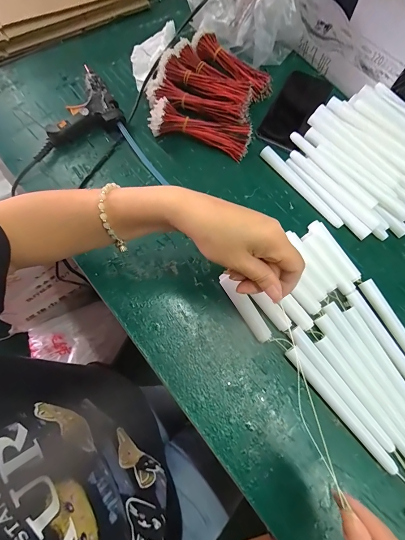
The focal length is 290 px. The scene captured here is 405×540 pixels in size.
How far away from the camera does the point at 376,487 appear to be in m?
0.296

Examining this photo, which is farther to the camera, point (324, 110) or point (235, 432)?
point (324, 110)

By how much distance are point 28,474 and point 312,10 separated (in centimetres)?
64.5

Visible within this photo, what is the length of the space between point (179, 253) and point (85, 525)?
269 mm

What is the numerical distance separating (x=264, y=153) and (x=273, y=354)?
274mm

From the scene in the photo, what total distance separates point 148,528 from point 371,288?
0.363 metres

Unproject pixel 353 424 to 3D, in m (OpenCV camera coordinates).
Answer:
(0.158, 0.162, 0.308)

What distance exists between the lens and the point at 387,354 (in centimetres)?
33.3

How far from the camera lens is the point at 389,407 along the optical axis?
31.1cm

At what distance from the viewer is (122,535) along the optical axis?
0.853 ft

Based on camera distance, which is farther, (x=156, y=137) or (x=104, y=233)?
(x=156, y=137)

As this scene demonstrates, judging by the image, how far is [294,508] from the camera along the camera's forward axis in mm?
287

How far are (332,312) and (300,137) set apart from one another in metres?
0.248

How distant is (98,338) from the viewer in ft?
3.142

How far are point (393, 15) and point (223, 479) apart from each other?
2.220 feet

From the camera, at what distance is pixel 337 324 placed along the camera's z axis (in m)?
0.335

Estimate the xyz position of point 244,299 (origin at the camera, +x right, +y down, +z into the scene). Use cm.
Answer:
(4.9, 3.4, 34.4)

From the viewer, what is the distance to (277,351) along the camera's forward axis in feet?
1.100

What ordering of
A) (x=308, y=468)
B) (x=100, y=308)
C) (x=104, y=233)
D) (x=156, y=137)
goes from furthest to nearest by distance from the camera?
(x=100, y=308)
(x=156, y=137)
(x=308, y=468)
(x=104, y=233)

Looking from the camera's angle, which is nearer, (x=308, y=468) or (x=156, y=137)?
(x=308, y=468)

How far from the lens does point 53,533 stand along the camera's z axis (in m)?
0.198

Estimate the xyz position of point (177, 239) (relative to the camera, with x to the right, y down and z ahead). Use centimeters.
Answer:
(-3.2, -3.9, 37.6)

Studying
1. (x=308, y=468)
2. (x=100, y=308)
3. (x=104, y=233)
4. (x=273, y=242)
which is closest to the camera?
(x=273, y=242)
